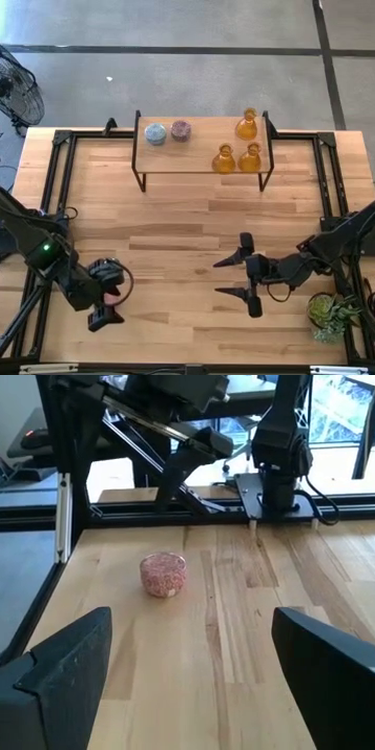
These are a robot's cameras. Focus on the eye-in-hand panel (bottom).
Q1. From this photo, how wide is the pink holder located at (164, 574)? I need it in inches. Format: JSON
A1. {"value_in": 2.3}

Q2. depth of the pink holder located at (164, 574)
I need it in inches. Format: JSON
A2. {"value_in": 17.4}

